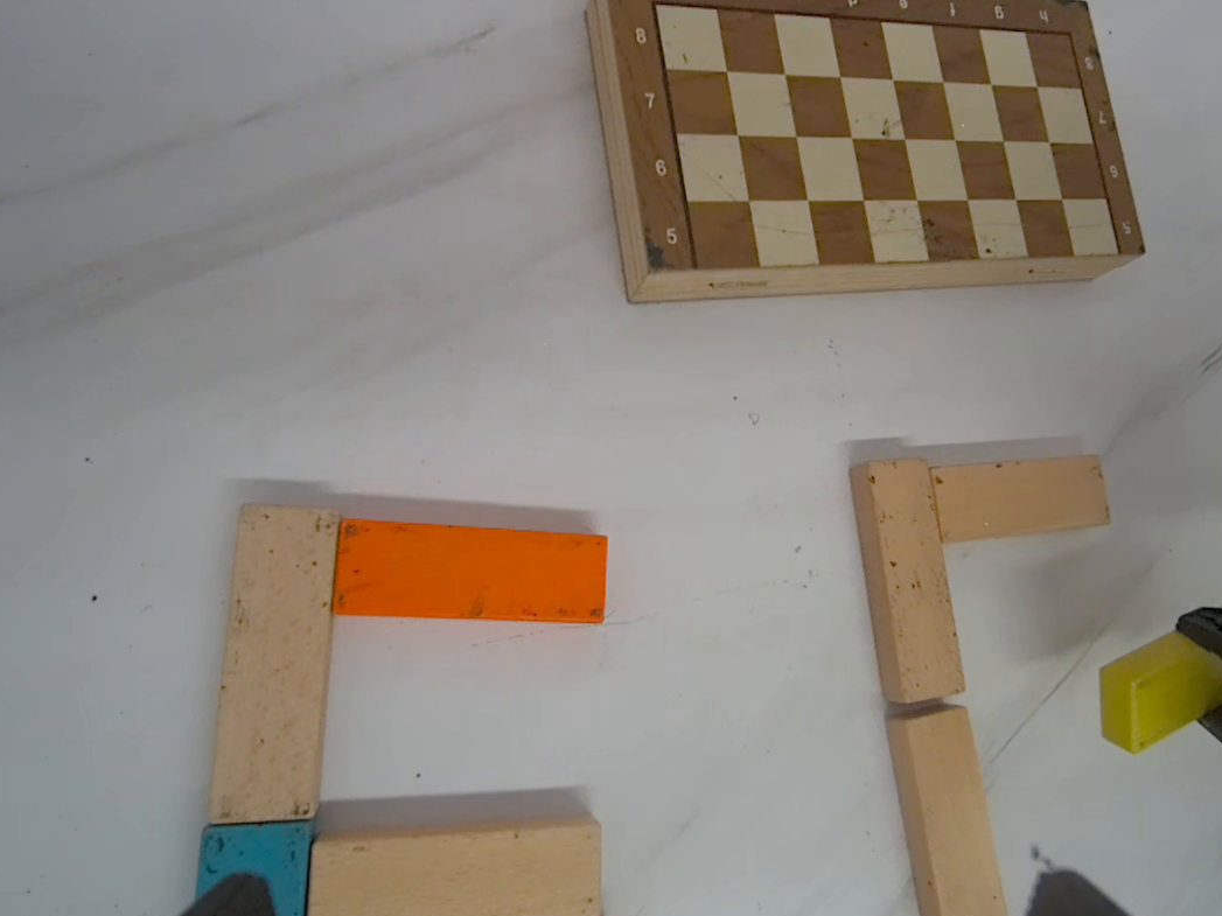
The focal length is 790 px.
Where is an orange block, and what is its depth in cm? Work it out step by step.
Pixel: (412, 570)
Opposite edges: (337, 566), (605, 580)
Size in the image = sqrt((605 - 337)^2 + (580 - 566)^2) = 268 px
Physical size ≈ 8.8 cm
Depth = focal length * physical size / size in the image = 790 * 8.8 / 268 = 25.9 cm
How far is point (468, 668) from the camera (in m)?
0.271
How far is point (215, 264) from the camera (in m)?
0.270
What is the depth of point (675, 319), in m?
0.317
